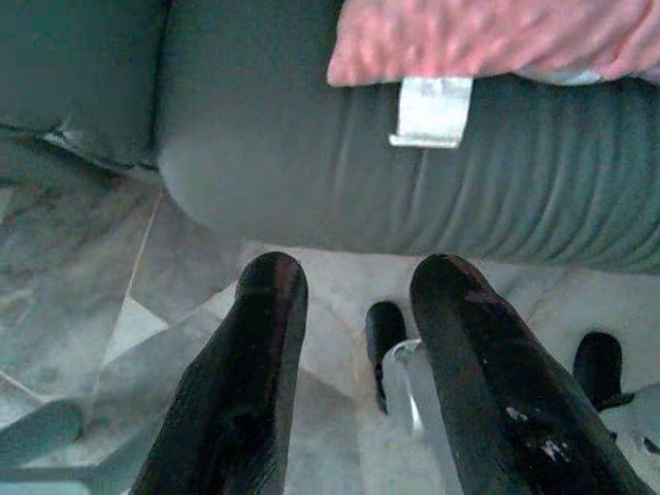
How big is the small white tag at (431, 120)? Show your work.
True size ≈ 4.6 cm
Endpoints: (431, 78), (431, 146)
Apparent size = 146 − 78 = 68 px
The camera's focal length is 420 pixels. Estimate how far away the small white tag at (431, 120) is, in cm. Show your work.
Depth = focal length × true size / apparent size = 420 × 4.6 / 68 = 28.4 cm
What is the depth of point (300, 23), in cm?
30.9
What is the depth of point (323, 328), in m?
0.719
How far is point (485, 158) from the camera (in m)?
0.302
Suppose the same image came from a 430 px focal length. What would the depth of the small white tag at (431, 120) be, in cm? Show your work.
Depth = focal length × true size / apparent size = 430 × 4.6 / 68 = 29.1 cm
